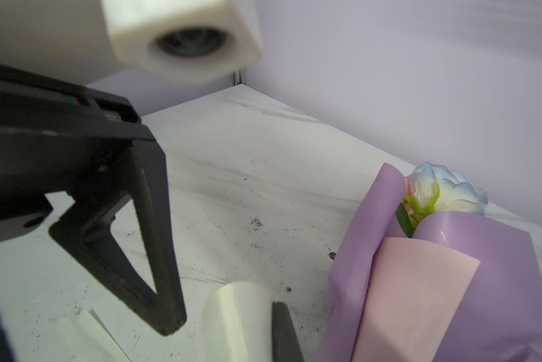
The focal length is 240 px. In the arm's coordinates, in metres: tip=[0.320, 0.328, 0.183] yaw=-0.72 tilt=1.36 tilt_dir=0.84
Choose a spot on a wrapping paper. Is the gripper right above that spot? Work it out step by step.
Wrapping paper: at (497, 355)
Going straight down, the gripper lands at: (265, 315)
Offset right in the picture ≈ 0.155 m
Offset up in the picture ≈ 0.010 m, after correcting for the viewing angle (in raw pixels, the point is below the landing spot)
Picture right, in the arm's axes = (cos(yaw), sin(yaw)) = (cos(-0.72), sin(-0.72)) = (0.752, -0.659)
Picture up, in the arm's axes = (-sin(yaw), cos(yaw)) = (0.659, 0.752)
Move = offset right * picture right + offset up * picture up = 0.155 * (0.752, -0.659) + 0.010 * (0.659, 0.752) = (0.123, -0.095) m
Goal = tip + move = (0.320, 0.328) + (0.123, -0.095) = (0.443, 0.233) m
Length of the move = sqrt(0.123^2 + (-0.095)^2) = 0.155 m
Lined up (within 0.02 m)? 0.155 >= 0.02, so no
